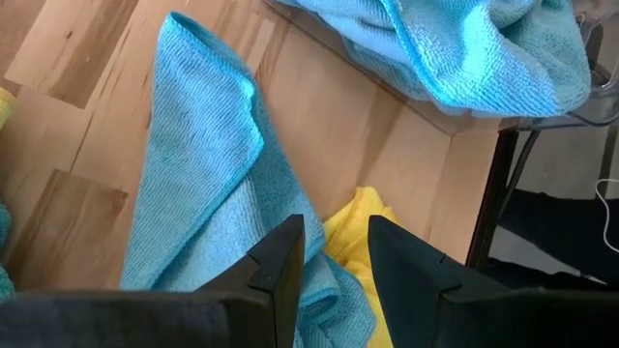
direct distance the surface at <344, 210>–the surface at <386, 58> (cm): 11
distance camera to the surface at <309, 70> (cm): 24
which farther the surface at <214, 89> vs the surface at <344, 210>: surface at <344, 210>
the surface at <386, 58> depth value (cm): 22
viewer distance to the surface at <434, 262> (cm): 7
